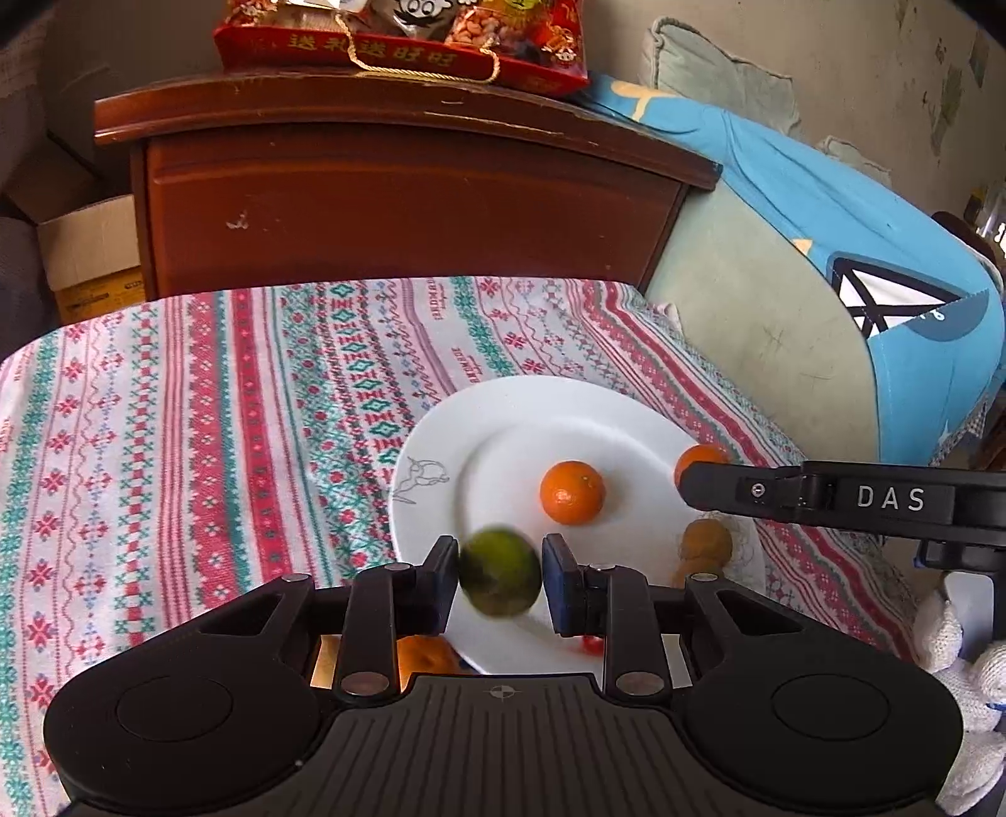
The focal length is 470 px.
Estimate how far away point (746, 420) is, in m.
0.336
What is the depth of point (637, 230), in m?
0.397
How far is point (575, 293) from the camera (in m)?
0.395
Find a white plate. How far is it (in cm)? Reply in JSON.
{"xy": [473, 464], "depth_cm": 24.1}
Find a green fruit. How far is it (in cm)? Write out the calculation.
Location: (497, 563)
Edges: (497, 528), (502, 617)
Size in pixels = √((502 - 497)² + (617 - 528)²) = 89 px
Physical size ≈ 2.9 cm
Distance = focal length · physical size / size in pixels = 470 · 2.9 / 89 = 15.3 cm
